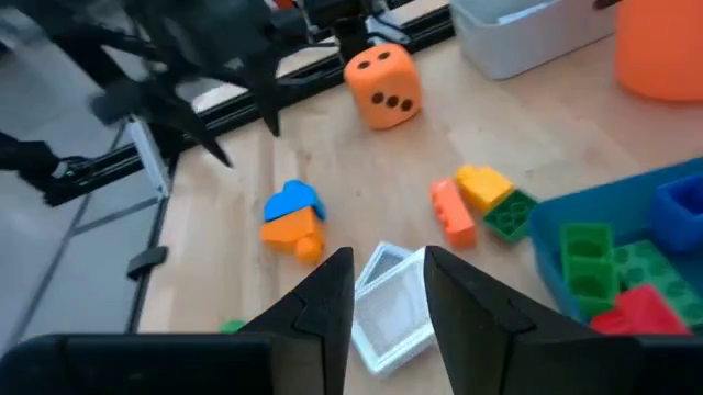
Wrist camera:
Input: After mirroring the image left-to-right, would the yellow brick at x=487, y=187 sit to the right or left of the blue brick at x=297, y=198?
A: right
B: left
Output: B
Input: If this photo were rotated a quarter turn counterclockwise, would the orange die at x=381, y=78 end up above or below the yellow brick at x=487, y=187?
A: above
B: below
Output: B
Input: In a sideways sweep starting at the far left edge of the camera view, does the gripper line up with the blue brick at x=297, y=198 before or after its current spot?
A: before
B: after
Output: A
